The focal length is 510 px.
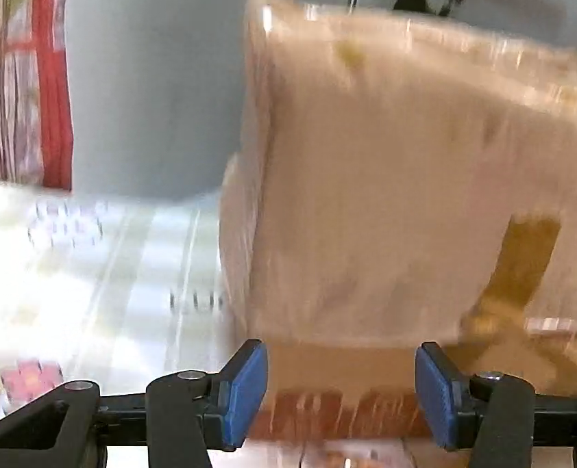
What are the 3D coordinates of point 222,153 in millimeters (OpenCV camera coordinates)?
(-197, -237, 1500)

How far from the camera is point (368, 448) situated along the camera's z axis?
0.925 feet

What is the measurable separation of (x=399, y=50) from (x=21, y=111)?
61.5cm

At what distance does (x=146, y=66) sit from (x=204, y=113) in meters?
0.256

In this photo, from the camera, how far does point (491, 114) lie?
175mm

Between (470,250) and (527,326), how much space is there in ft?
0.214

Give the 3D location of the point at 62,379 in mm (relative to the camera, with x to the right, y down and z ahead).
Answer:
(-145, 92, 296)

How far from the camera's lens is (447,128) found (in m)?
0.178

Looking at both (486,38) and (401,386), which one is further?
(486,38)

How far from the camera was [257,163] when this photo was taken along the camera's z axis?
0.637ft

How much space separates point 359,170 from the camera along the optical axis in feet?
0.611

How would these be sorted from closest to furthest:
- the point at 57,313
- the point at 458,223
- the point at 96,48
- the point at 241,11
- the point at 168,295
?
the point at 458,223 → the point at 57,313 → the point at 168,295 → the point at 96,48 → the point at 241,11

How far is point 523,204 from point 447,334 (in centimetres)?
7.4

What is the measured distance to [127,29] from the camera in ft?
3.508

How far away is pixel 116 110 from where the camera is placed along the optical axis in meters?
1.152

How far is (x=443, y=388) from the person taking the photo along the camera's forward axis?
0.103m

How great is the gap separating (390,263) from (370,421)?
0.361ft

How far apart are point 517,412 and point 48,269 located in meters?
0.383

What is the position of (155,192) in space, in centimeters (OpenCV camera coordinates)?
(-36.8, -11.3, 137.8)

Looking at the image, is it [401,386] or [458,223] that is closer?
[458,223]

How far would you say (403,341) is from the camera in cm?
23.4

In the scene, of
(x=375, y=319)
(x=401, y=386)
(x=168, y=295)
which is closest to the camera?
(x=375, y=319)

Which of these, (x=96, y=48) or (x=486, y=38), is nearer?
(x=486, y=38)
